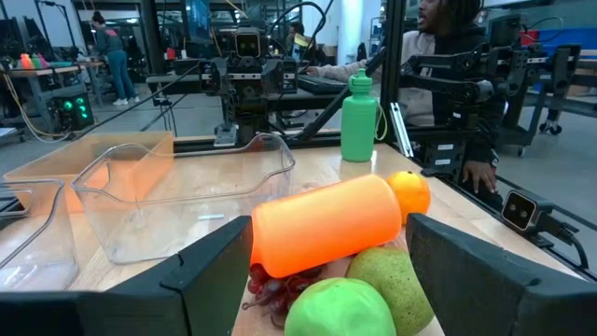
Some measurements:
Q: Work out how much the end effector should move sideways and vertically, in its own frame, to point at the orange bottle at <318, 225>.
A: 5 millimeters right, then 85 millimeters down.
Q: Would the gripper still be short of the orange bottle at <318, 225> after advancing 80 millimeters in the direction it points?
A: Yes.
